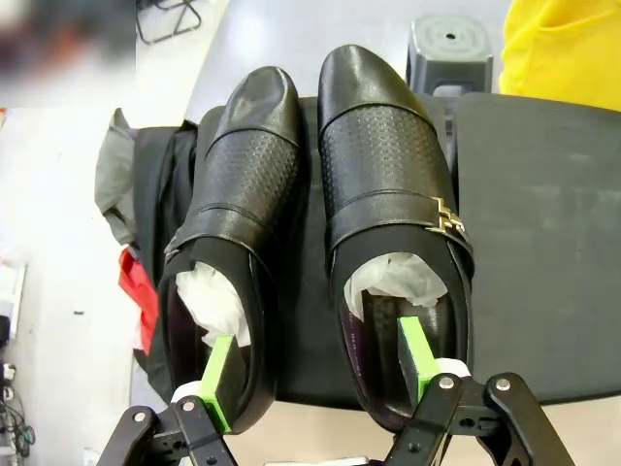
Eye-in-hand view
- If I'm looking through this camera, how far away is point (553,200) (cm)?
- Estimated at 23.3 cm.
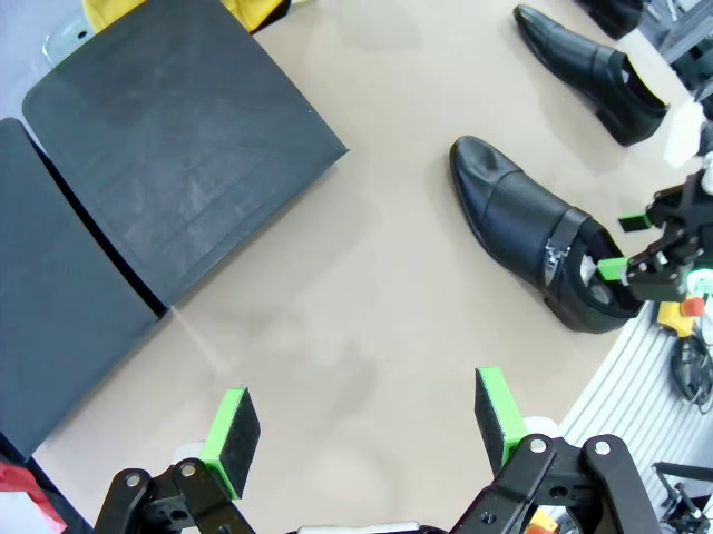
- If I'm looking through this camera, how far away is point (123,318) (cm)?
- Estimated at 30.1 cm.
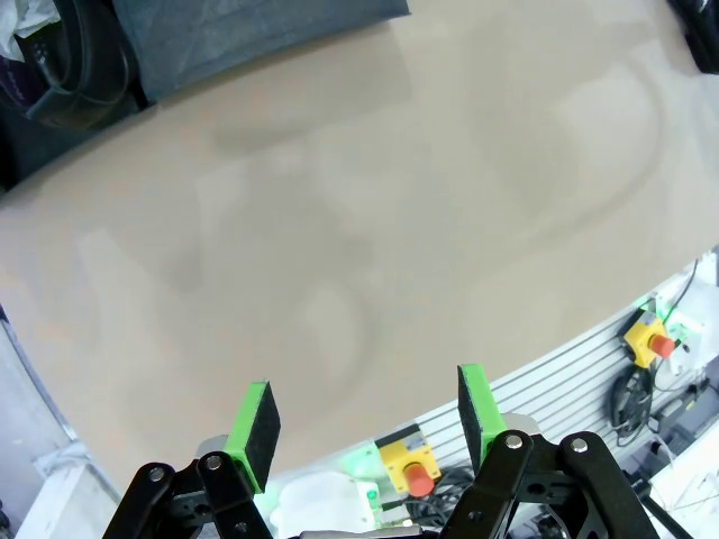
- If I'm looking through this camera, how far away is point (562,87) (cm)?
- Estimated at 38.0 cm.
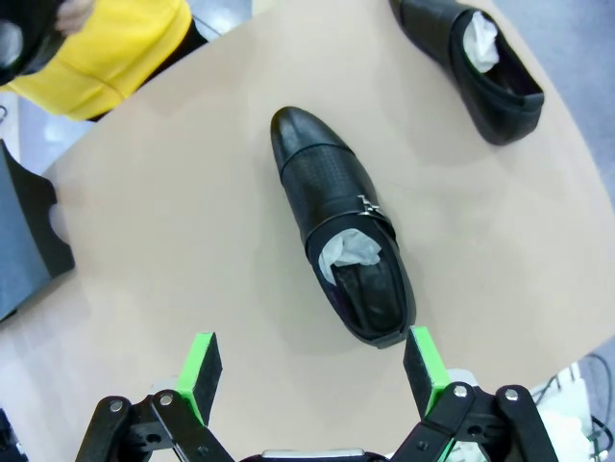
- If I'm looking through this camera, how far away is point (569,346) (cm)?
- Estimated at 32.5 cm.
